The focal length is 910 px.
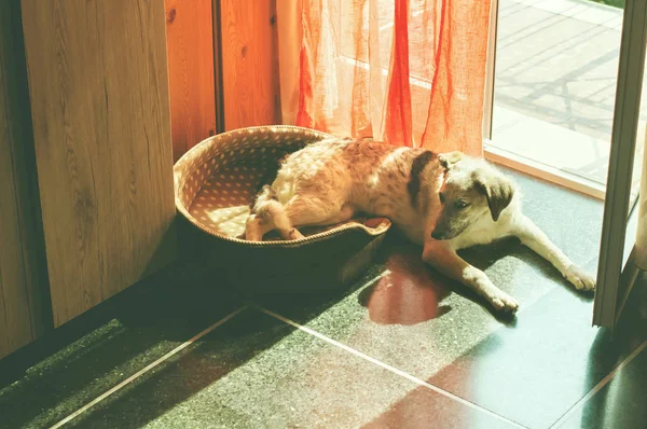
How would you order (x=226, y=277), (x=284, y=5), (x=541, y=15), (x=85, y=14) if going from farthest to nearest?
(x=541, y=15)
(x=284, y=5)
(x=226, y=277)
(x=85, y=14)

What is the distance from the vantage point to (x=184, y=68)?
3.55 metres

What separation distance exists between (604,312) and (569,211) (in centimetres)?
92

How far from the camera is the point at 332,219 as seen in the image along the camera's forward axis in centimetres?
347

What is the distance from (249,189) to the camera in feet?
12.2

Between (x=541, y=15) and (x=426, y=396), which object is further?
(x=541, y=15)

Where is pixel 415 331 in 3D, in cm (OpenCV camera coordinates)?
(30, 39, 302)

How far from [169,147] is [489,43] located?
1456 millimetres

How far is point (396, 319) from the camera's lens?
308 cm

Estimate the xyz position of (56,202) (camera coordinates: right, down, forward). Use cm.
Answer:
(-78, -4, 267)

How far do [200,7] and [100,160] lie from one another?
3.33 ft

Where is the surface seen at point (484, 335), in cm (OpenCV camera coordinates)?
(53, 40, 299)

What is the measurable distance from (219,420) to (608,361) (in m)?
1.22

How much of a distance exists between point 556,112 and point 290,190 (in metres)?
1.49

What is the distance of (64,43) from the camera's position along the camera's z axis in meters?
2.55

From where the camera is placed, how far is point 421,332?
3014 millimetres

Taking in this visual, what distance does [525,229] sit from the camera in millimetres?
3424

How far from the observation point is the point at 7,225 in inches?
101

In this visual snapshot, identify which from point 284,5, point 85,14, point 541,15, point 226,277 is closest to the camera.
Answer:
point 85,14

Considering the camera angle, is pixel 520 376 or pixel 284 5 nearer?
pixel 520 376

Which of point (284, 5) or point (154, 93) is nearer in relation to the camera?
point (154, 93)

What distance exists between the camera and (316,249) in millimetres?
3066

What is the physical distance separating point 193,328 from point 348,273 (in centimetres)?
58
